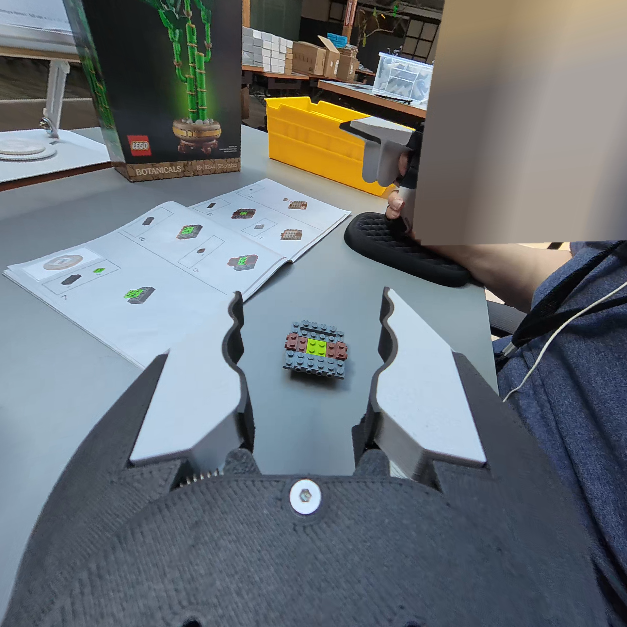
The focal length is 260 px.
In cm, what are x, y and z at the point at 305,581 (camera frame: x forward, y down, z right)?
(4.1, 4.1, -0.1)

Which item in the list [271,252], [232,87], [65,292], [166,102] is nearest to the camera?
[65,292]

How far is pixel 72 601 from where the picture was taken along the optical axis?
0.039 metres

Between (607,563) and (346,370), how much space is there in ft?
0.573

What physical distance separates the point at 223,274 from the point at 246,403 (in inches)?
8.84

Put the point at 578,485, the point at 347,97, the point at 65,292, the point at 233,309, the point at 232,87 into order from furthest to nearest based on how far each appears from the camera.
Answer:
the point at 347,97 > the point at 232,87 > the point at 65,292 > the point at 578,485 > the point at 233,309

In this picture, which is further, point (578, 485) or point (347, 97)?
point (347, 97)

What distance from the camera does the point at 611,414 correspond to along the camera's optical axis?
17.3 centimetres

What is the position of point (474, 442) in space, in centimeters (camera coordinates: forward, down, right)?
(6.3, 3.1, 3.8)

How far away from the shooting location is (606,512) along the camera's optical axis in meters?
0.149

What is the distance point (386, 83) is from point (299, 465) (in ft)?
7.180

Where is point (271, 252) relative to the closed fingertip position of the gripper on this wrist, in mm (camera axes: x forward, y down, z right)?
(156, -57, -48)

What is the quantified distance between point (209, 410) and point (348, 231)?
0.349 metres

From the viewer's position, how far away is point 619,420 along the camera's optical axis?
6.62 inches

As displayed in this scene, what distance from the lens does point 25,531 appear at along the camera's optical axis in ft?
0.407

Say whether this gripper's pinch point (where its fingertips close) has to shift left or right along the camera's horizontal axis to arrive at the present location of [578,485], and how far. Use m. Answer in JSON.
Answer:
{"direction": "right", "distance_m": 0.170}

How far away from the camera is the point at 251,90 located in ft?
12.513

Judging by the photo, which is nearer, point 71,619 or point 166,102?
point 71,619

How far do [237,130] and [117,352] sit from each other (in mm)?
422

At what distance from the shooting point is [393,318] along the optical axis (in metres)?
0.106

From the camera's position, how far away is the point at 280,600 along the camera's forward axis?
39 millimetres

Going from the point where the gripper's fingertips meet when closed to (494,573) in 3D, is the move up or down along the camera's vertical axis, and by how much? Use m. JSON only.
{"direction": "down", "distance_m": 0.055}

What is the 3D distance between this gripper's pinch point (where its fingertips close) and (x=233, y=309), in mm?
52

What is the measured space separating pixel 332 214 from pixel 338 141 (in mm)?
181

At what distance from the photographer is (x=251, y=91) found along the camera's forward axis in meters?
3.954

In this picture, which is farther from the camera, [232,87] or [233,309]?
[232,87]

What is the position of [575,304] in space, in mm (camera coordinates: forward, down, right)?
(232, -8, 230)
